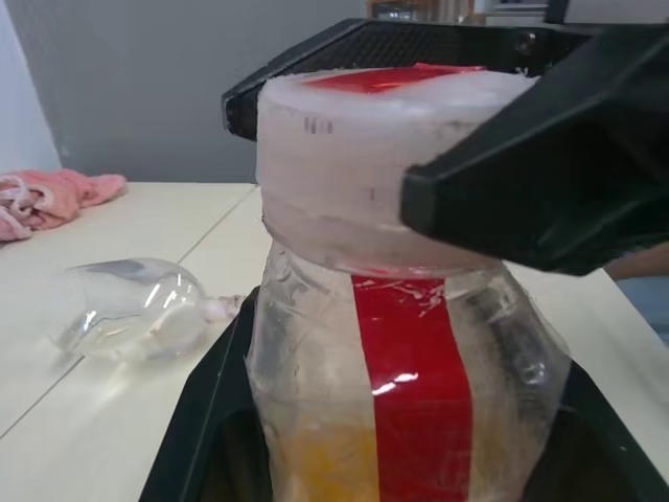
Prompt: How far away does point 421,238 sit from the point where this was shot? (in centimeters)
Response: 5.7

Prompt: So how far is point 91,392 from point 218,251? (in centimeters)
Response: 20.6

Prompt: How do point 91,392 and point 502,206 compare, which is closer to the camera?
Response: point 502,206

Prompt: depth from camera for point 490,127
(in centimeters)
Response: 5.4

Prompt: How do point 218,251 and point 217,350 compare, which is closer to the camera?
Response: point 217,350

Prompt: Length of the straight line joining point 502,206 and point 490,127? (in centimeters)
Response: 1.1

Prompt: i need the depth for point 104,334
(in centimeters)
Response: 27.7

